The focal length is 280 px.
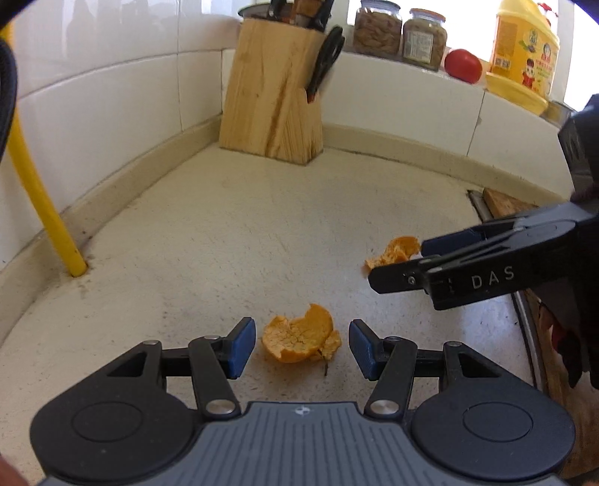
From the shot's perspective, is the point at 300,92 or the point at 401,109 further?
the point at 401,109

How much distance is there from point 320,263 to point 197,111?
1.125 feet

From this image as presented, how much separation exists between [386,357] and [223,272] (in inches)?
6.14

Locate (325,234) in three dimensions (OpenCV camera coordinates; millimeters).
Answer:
(23, -23, 266)

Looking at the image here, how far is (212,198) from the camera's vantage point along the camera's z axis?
0.990 feet

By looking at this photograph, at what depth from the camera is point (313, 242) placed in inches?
10.04

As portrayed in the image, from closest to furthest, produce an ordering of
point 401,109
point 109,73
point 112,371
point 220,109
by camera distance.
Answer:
point 112,371, point 109,73, point 401,109, point 220,109

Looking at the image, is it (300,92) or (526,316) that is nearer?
(526,316)

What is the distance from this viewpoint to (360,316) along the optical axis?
197 mm

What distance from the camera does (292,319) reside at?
191 mm

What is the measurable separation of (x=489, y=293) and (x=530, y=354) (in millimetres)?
149

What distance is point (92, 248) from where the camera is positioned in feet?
0.739

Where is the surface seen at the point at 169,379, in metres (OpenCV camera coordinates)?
(-0.080, 0.074, 0.146)

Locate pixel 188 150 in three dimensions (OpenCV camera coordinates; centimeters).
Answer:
(-17.2, -16.5, 38.0)

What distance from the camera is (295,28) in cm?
25.6

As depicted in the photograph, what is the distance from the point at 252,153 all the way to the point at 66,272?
1.016 ft

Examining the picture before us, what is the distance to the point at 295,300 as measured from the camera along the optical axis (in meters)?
0.204

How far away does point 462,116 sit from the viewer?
0.361m

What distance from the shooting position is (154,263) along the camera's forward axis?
0.219 m

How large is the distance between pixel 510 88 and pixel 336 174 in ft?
1.134

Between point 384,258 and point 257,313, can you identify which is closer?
point 257,313

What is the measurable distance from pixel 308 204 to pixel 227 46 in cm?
36.8

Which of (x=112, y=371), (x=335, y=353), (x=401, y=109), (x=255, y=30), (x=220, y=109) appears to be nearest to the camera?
(x=112, y=371)
